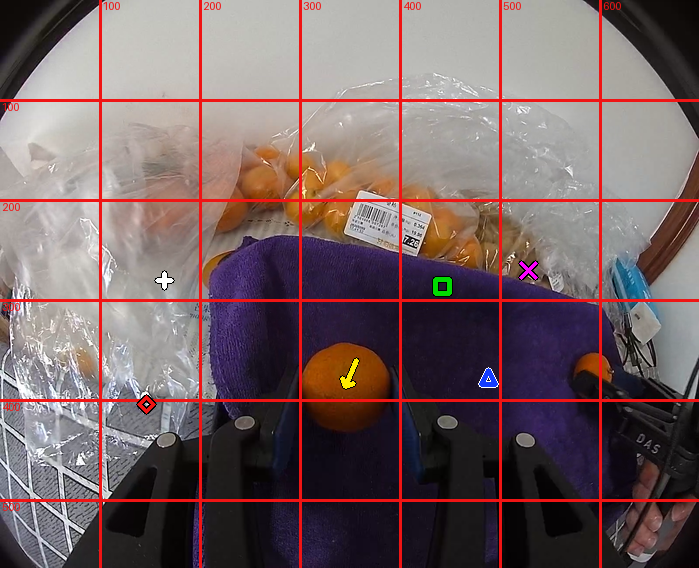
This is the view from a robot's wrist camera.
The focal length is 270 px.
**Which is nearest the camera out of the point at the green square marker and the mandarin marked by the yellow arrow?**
mandarin marked by the yellow arrow

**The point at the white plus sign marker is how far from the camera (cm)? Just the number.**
12.0

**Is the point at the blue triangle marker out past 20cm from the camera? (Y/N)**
N

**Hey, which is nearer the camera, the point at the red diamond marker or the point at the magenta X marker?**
point at the red diamond marker

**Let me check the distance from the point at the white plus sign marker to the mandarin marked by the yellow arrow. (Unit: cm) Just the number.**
10.8

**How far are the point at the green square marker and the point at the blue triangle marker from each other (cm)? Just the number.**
6.8

